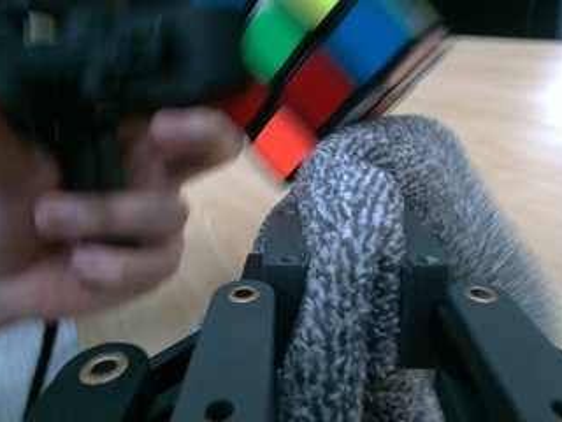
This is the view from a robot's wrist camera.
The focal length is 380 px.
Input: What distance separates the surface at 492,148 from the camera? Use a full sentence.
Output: The surface at 492,148 lies at roughly 31.0 centimetres from the camera.
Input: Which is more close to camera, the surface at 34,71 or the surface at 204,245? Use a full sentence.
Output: From the camera's viewpoint, the closer of the surface at 34,71 and the surface at 204,245 is the surface at 34,71.
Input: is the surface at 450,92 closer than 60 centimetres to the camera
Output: Yes
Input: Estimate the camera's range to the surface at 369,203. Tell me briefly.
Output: The depth at the surface at 369,203 is 7.9 centimetres.
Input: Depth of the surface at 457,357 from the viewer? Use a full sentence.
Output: From where the picture was taken, the surface at 457,357 is about 6.4 centimetres away.
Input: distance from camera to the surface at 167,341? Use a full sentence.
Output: The surface at 167,341 lies at roughly 24.7 centimetres from the camera.
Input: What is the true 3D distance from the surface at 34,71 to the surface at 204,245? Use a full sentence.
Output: From the surface at 34,71 to the surface at 204,245 it is 21.7 centimetres.
